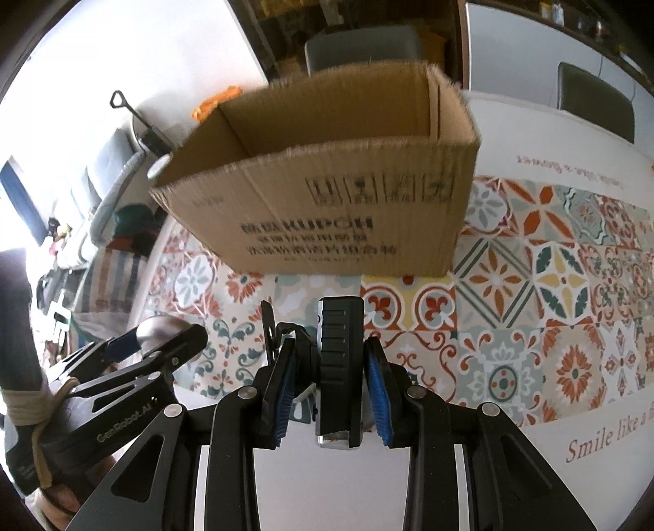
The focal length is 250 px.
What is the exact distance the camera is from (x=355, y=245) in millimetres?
193

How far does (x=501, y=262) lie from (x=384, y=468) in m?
0.22

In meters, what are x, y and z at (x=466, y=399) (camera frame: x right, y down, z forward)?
(0.115, 0.101, 0.174)

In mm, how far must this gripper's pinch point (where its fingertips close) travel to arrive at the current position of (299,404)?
114

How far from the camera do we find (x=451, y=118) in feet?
0.44

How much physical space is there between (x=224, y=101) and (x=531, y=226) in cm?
37.7

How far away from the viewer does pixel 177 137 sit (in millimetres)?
1441

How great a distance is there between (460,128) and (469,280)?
14.7 centimetres

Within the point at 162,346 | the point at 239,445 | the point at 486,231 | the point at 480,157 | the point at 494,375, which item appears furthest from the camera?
the point at 480,157

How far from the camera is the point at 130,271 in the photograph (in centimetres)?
38.9

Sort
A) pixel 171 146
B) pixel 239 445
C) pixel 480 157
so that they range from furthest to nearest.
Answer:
pixel 171 146 > pixel 480 157 > pixel 239 445

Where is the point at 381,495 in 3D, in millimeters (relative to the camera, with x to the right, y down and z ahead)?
(44, 185, 155)

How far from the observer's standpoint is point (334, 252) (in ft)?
0.68

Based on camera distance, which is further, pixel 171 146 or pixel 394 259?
pixel 171 146

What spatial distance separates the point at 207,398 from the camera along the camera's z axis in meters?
0.23

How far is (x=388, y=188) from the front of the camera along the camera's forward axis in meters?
0.13

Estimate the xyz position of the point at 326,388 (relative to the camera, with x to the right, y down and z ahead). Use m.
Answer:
(-0.002, 0.048, 0.105)

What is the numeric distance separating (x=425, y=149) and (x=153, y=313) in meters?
0.39

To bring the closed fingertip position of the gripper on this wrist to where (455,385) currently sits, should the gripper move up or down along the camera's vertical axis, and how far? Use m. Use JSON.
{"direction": "down", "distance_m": 0.052}

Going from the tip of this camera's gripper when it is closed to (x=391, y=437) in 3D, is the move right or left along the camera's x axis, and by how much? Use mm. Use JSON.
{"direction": "right", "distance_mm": 17}

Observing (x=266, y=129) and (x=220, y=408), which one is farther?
(x=266, y=129)

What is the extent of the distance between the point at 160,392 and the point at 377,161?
0.15 meters

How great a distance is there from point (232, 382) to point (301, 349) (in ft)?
0.54

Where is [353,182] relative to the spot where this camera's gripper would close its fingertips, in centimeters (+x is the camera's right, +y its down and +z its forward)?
(1.1, -9.0, 0.1)

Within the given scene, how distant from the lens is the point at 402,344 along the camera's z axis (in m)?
0.21

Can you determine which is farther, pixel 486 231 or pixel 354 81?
pixel 486 231

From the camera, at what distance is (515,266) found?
208 mm
